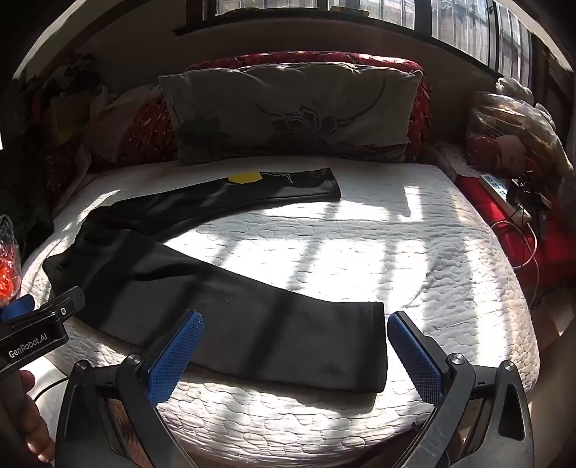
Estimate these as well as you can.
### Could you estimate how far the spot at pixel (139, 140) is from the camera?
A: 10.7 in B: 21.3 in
B

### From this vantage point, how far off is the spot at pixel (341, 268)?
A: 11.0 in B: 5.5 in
A

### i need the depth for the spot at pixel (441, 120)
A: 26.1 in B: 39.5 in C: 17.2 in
A

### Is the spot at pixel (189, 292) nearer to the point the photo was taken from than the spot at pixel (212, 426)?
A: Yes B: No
B

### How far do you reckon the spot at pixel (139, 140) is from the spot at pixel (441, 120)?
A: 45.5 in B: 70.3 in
A

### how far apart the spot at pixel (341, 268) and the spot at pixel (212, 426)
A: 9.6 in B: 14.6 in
A

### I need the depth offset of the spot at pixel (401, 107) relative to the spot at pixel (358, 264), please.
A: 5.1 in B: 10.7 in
A

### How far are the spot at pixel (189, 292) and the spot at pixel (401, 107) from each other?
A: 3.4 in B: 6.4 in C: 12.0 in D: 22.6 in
D

